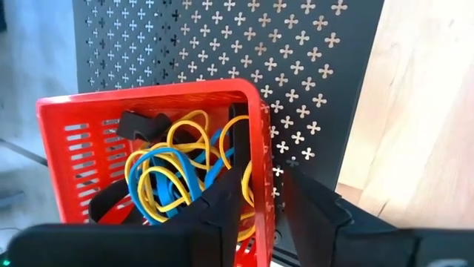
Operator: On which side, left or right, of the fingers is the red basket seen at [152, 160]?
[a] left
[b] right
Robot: a
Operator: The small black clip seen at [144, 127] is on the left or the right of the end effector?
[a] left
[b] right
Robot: a
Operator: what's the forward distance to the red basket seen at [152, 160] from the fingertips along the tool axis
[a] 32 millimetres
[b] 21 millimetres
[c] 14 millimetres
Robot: a
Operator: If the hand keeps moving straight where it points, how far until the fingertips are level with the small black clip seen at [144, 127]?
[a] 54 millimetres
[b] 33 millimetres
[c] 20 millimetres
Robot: a
